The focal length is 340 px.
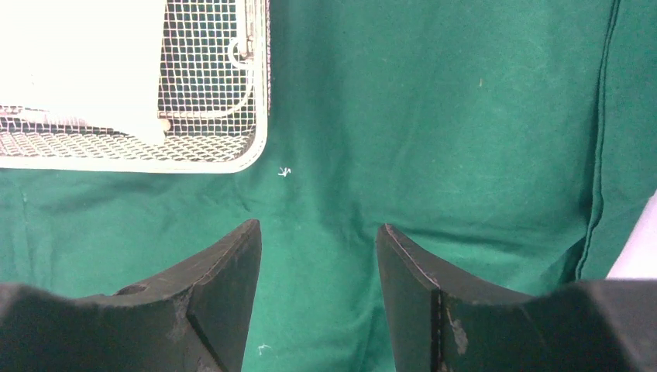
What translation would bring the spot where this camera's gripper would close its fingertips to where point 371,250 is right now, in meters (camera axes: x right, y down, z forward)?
(0.044, 0.035, 0.142)

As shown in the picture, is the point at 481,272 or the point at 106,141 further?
the point at 481,272

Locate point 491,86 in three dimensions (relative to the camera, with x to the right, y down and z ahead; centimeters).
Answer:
(12.3, -7.7, 24.6)

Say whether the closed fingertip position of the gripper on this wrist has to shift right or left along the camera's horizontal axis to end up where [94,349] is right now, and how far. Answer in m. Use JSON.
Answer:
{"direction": "left", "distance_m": 0.029}

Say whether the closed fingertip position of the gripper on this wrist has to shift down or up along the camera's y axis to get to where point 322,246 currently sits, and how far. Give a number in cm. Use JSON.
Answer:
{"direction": "down", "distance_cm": 3.0}

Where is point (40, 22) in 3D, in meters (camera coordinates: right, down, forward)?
(-0.178, -0.106, 0.208)

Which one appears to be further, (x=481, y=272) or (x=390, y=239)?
(x=481, y=272)

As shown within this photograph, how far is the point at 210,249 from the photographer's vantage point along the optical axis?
0.354ft

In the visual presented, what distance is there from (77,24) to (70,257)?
0.193 m

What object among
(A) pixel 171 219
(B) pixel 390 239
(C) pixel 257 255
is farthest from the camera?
(A) pixel 171 219

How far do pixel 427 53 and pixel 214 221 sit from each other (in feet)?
0.689

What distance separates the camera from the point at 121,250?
0.944 ft

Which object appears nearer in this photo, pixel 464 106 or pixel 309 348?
pixel 464 106

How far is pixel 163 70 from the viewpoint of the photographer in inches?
9.17

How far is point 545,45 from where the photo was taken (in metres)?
0.236

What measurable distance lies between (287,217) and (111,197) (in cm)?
14.3

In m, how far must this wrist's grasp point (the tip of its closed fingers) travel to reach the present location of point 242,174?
0.133

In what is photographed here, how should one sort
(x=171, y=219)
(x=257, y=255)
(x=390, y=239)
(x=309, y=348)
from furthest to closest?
1. (x=309, y=348)
2. (x=171, y=219)
3. (x=257, y=255)
4. (x=390, y=239)

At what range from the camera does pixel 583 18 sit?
230 mm

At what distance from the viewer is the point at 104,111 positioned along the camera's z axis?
0.733 feet

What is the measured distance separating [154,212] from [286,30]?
17.8cm

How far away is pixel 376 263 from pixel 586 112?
203 mm

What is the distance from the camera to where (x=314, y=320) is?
0.317 m

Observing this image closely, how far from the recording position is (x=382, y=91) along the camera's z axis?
245 millimetres

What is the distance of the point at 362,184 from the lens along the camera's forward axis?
27.0cm

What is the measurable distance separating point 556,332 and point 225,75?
240mm

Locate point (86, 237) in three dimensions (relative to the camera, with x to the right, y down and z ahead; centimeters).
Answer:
(-20.3, 4.0, 28.2)
